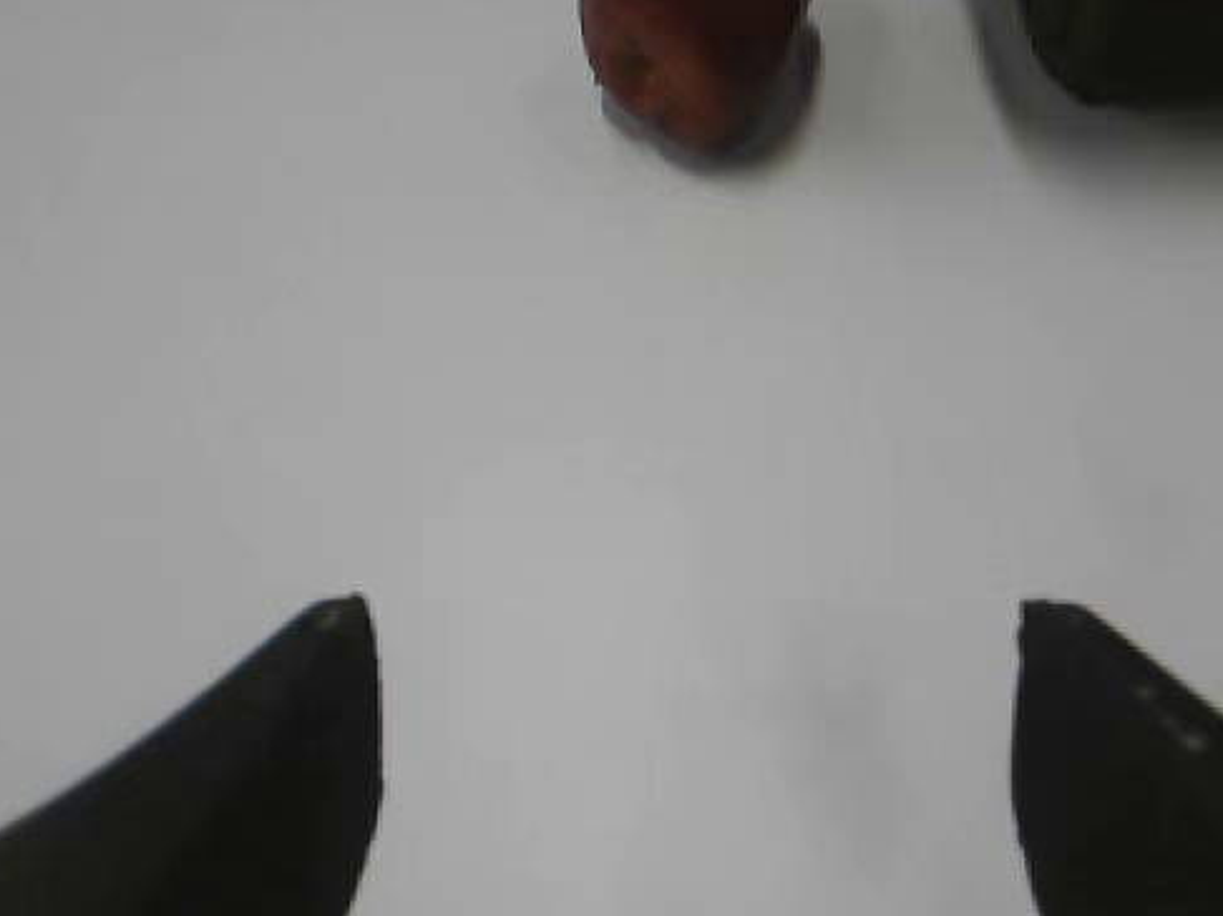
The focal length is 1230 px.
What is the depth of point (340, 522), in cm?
36.8
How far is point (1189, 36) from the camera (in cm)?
38.0
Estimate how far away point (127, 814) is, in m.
0.081
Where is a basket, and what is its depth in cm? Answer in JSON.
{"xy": [1221, 11], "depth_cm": 36.6}
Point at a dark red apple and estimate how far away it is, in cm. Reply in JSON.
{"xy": [700, 16], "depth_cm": 37.4}
